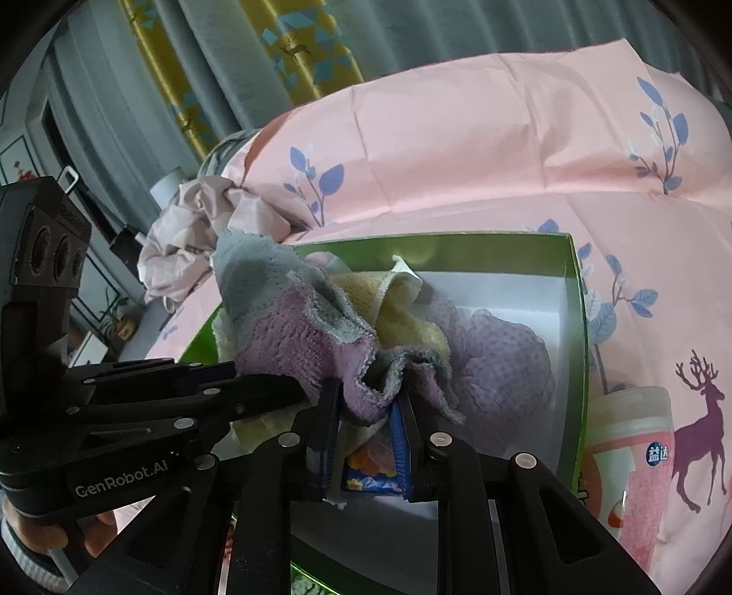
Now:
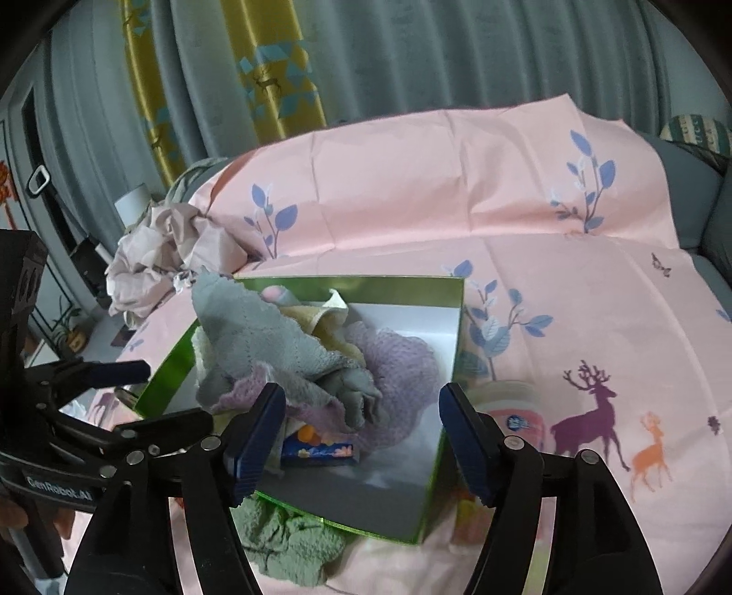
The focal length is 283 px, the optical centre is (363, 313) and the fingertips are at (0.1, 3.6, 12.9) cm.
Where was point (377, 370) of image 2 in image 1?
[466, 366]
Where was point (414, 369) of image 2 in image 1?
[517, 365]
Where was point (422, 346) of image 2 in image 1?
[529, 334]
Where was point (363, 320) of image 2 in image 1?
[444, 296]
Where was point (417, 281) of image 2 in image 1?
[508, 240]
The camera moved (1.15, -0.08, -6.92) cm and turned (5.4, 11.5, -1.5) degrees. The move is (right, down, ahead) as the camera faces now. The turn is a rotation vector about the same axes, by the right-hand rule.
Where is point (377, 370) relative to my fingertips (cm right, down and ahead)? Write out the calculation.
Match in image 1: (466, 366)
Lens distortion: too large to triangulate
Estimated depth ~ 21.0 cm
Right of the camera = (x - centre x) * depth / focal length = (377 - 363) * 21.0 / 283 = 1.0 cm
Down from the camera = (y - centre y) * depth / focal length = (370 - 313) * 21.0 / 283 = 4.2 cm
From the fingertips = (right, down, depth) - fingertips = (1.0, 4.2, 21.0) - (0.1, 3.6, 12.9) = (0.9, 0.6, 8.1) cm
Between the fingers? no
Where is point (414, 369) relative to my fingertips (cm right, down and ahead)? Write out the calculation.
Match in image 1: (517, 365)
Lens distortion: too large to triangulate
Estimated depth ~ 20.5 cm
Right of the camera = (x - centre x) * depth / focal length = (414 - 363) * 20.5 / 283 = 3.7 cm
Down from the camera = (y - centre y) * depth / focal length = (369 - 313) * 20.5 / 283 = 4.1 cm
From the fingertips = (right, down, depth) - fingertips = (3.7, 4.1, 20.5) - (0.1, 3.6, 12.9) = (3.6, 0.5, 7.6) cm
Between the fingers? no
